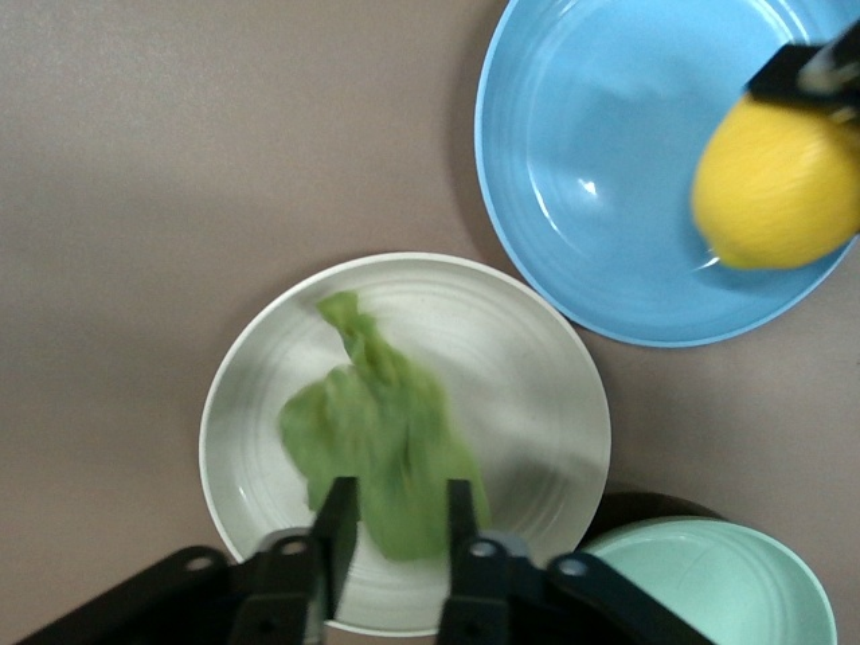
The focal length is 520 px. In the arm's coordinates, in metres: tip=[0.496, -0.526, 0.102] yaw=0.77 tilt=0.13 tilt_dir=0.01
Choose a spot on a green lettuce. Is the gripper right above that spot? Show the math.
Green lettuce: at (376, 450)
Going straight down, the gripper lands at: (396, 436)
Offset right in the picture ≈ -0.008 m
Offset up in the picture ≈ -0.006 m
Picture right, in the arm's axes = (cos(yaw), sin(yaw)) = (cos(0.77), sin(0.77)) = (0.718, 0.696)
Picture up, in the arm's axes = (-sin(yaw), cos(yaw)) = (-0.696, 0.718)
Move = offset right · picture right + offset up · picture up = -0.008 · (0.718, 0.696) + (-0.006) · (-0.696, 0.718) = (-0.002, -0.010) m
Target = tip + move = (0.496, -0.526) + (-0.002, -0.010) = (0.494, -0.536) m
Distance to move = √((-0.002)² + (-0.010)²) = 0.010 m
Lined up (within 0.02 m)? 0.010 < 0.02, so yes
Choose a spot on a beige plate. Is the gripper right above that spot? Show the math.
Beige plate: at (538, 390)
Going straight down, the gripper lands at: (396, 436)
Offset right in the picture ≈ 0.072 m
Offset up in the picture ≈ 0.012 m
Picture right, in the arm's axes = (cos(yaw), sin(yaw)) = (cos(0.77), sin(0.77)) = (0.718, 0.696)
Picture up, in the arm's axes = (-sin(yaw), cos(yaw)) = (-0.696, 0.718)
Move = offset right · picture right + offset up · picture up = 0.072 · (0.718, 0.696) + 0.012 · (-0.696, 0.718) = (0.043, 0.059) m
Target = tip + move = (0.496, -0.526) + (0.043, 0.059) = (0.539, -0.467) m
Distance to move = √(0.043² + 0.059²) = 0.073 m
Lined up (within 0.02 m)? 0.073 ≥ 0.02, so no
